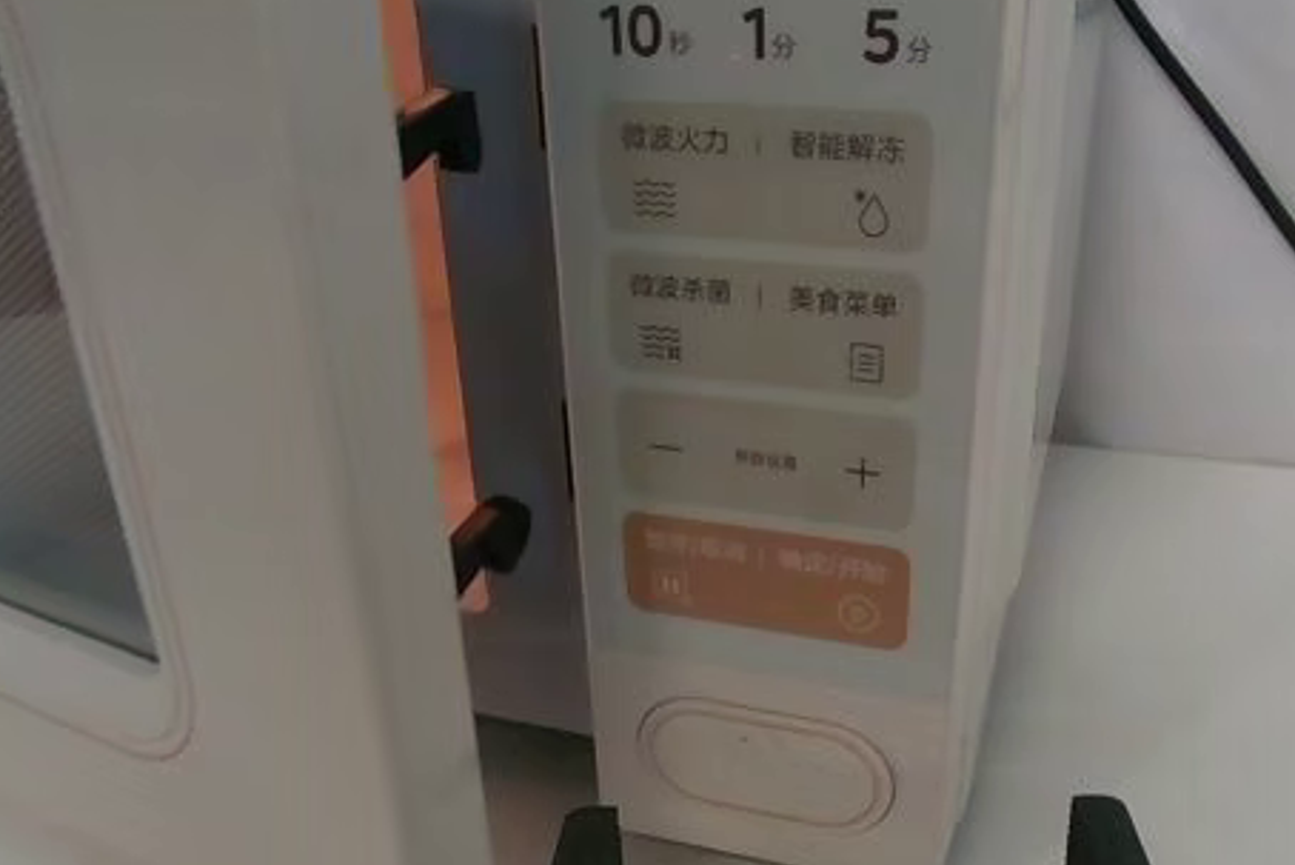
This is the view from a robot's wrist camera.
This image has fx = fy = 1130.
**Question:** At what distance from the camera does the control panel appear? Tell me briefly.
**Answer:** Around 20.1 cm.

**Question:** If I'm looking through this camera, how far away is the button? Answer in a sentence.
**Answer:** The button sits about 24.7 cm away.

**Question:** Actual length of the orange key, please. Answer in a sentence.
**Answer:** I'd guess 5.9 cm.

